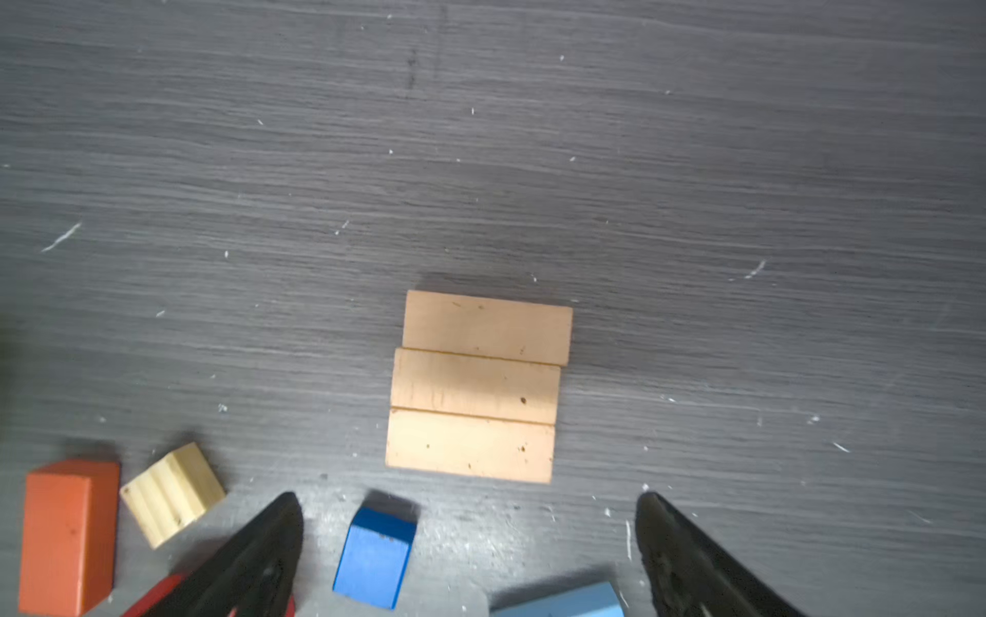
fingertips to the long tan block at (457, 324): 7.5 centimeters
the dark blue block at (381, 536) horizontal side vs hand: left
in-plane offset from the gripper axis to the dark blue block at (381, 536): left: 4.1 centimeters, down: 6.6 centimeters
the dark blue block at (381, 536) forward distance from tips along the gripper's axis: 3.4 centimeters
